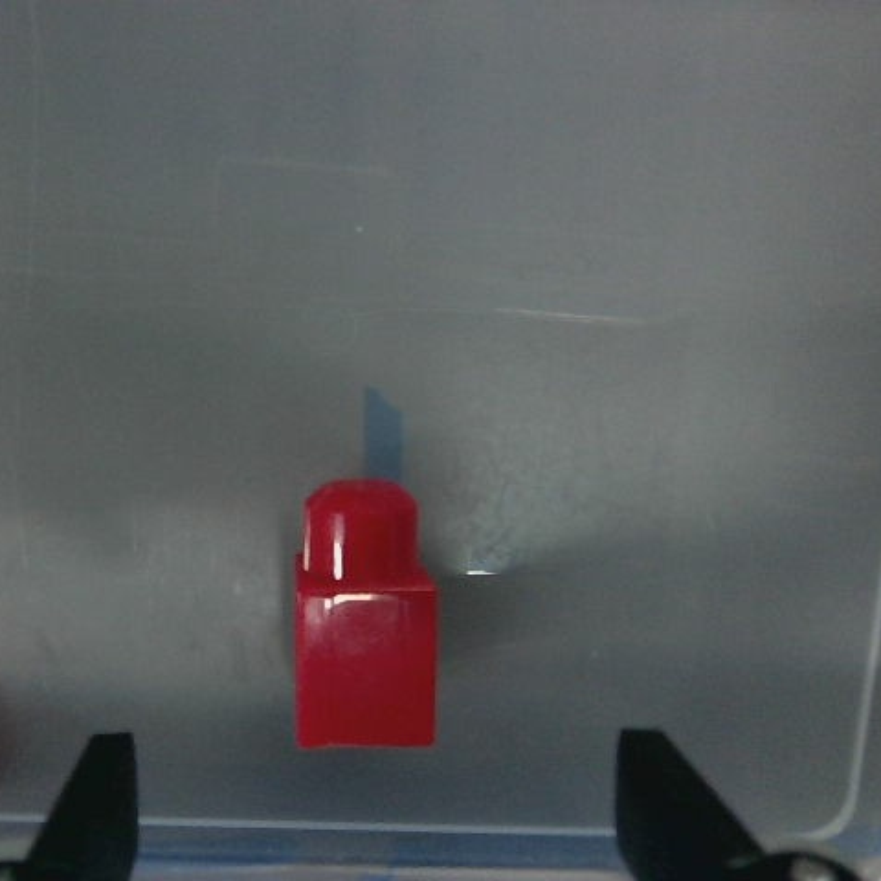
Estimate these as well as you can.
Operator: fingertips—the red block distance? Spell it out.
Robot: Thirty millimetres
